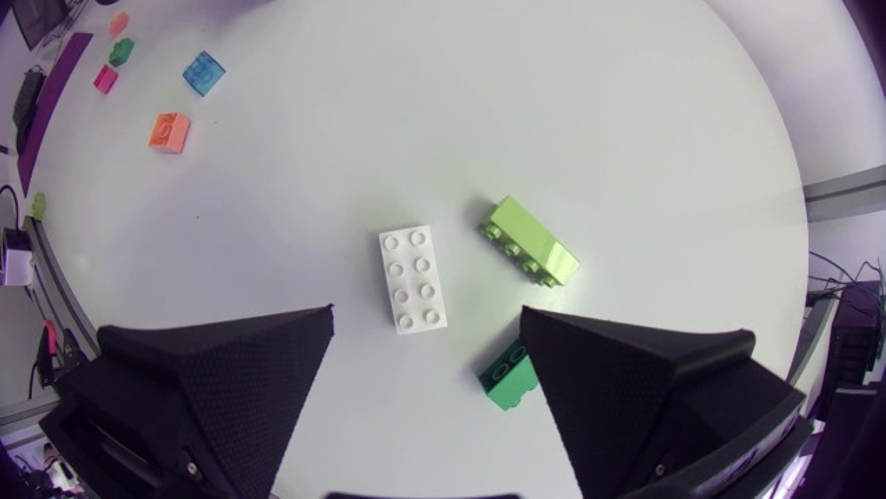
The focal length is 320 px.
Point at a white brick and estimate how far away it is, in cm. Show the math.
Pixel: (417, 279)
Edge pixels: (403, 229), (422, 330)
Size in the image = √((422 − 403)² + (330 − 229)²) = 103 px
Actual size ≈ 6.2 cm
Depth = focal length × actual size / size in the image = 320 × 6.2 / 103 = 19.3 cm
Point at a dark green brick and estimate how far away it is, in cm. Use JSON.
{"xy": [507, 377], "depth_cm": 17.1}
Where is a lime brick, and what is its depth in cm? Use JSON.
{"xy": [530, 240], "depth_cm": 18.0}
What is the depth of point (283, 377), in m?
0.076
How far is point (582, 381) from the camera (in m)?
0.072
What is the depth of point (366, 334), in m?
0.200
